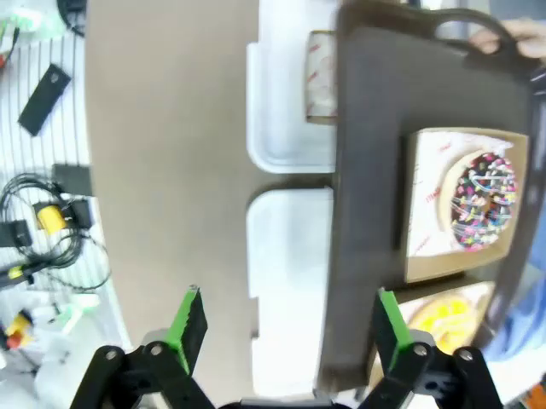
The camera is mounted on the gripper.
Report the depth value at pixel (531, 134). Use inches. about 9.7 in
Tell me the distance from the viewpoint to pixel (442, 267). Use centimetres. about 25.4 cm
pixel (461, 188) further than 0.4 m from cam no
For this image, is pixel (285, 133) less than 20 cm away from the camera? no
